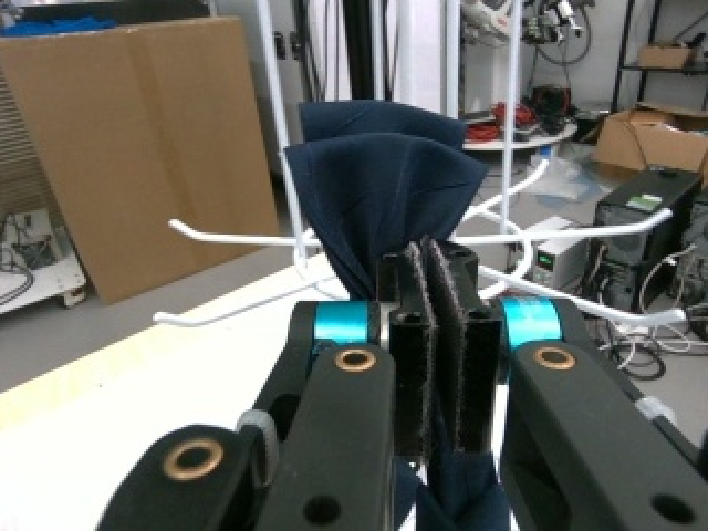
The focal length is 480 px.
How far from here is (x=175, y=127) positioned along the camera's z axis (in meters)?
1.740

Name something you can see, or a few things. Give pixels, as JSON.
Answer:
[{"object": "dark navy cloth", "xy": [386, 189]}]

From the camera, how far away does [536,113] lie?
2922mm

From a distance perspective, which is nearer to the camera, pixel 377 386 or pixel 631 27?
pixel 377 386

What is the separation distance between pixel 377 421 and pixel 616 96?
10.709 feet

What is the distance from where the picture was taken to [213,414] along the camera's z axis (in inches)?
16.26

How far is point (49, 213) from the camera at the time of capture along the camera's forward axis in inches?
84.83

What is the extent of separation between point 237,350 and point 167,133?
4.814 feet

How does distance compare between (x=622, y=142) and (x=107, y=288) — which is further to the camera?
(x=622, y=142)

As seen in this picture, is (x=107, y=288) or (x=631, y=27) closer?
(x=107, y=288)

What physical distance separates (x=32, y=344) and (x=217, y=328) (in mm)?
1507

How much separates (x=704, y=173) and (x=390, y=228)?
2479 mm

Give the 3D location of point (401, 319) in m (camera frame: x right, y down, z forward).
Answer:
(0.008, 0.009, 0.083)

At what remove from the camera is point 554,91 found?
3.038 meters

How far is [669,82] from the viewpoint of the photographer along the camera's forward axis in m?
2.714

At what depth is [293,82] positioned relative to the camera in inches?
84.89

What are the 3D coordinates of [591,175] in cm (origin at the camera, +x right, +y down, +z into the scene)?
(127.3, -48.0, 251.2)

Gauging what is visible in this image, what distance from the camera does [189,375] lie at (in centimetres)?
46.1
